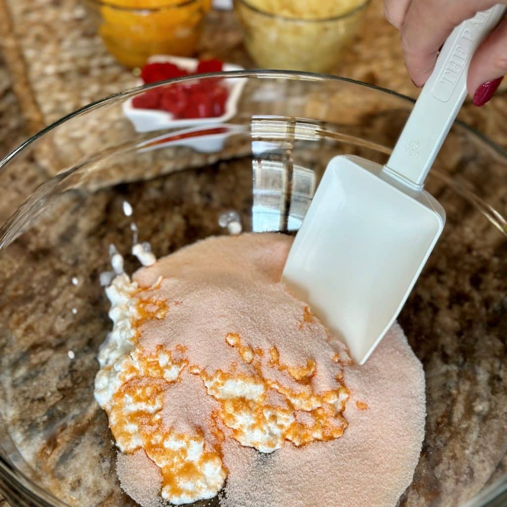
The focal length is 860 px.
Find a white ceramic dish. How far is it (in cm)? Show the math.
Position in the image: (167, 118)
Edge pixels: (127, 118), (245, 82)
Size in pixels = sqrt((245 - 127)^2 + (118 - 82)^2) = 123 px
Real size ≈ 10.5 cm
Distance from the camera = focal length * real size / size in pixels = 860 * 10.5 / 123 = 73.4 cm
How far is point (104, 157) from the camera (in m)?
0.73
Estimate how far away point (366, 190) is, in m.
0.61
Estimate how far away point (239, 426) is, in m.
0.58
